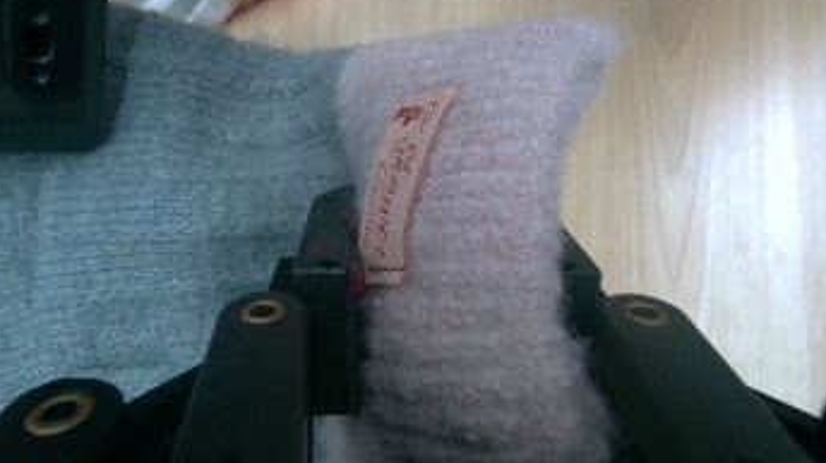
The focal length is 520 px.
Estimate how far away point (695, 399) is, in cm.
5.5
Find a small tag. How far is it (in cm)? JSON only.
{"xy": [409, 183], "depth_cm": 8.2}
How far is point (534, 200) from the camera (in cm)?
7.5
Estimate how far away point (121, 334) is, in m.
0.11
